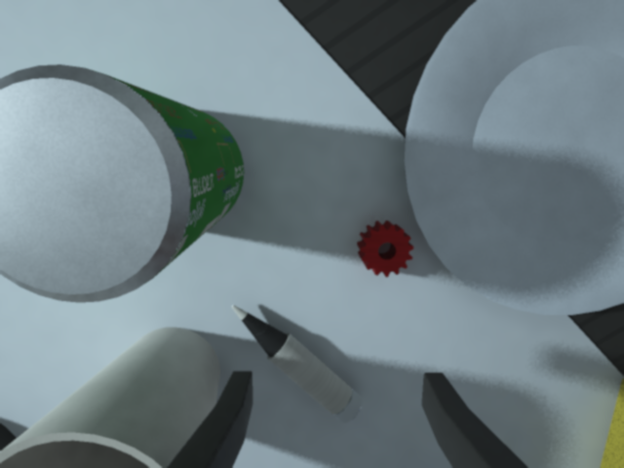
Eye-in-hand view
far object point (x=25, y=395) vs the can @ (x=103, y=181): point (x=25, y=395)
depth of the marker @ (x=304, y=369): 238 mm
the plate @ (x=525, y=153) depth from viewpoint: 231 mm
